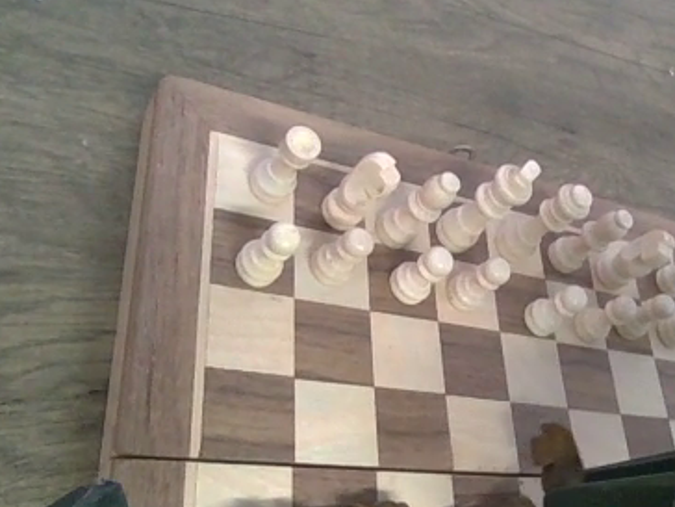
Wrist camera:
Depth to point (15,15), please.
29.1 cm
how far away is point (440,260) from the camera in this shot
26.5 cm
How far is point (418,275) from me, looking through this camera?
27.5 cm
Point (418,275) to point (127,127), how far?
12.8 cm
